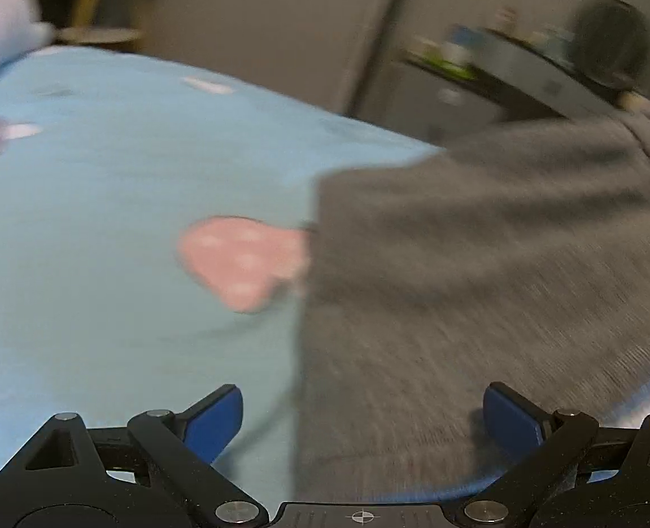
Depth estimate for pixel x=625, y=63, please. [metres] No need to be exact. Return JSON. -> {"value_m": 1.36}
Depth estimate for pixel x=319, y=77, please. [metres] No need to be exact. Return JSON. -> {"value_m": 1.69}
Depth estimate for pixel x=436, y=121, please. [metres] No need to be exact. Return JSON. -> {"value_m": 1.38}
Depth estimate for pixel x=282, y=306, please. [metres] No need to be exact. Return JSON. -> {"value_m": 0.27}
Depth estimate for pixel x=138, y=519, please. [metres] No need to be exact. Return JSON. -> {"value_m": 0.05}
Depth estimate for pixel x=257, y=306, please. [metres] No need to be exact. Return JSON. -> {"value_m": 0.26}
